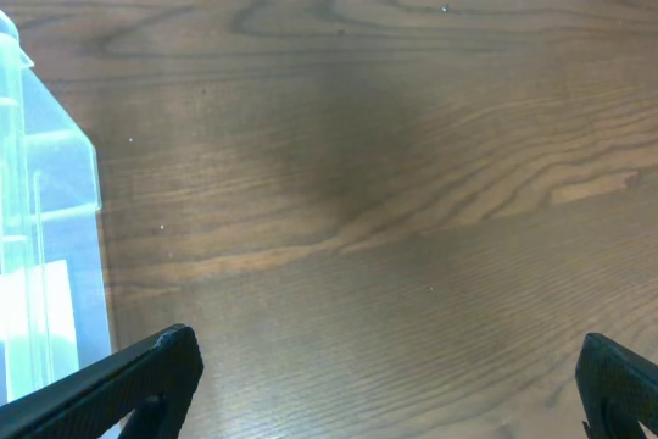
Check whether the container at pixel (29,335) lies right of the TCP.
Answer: No.
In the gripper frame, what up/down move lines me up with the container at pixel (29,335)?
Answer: 5.9 centimetres down.
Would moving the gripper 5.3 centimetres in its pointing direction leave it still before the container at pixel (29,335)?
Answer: Yes.
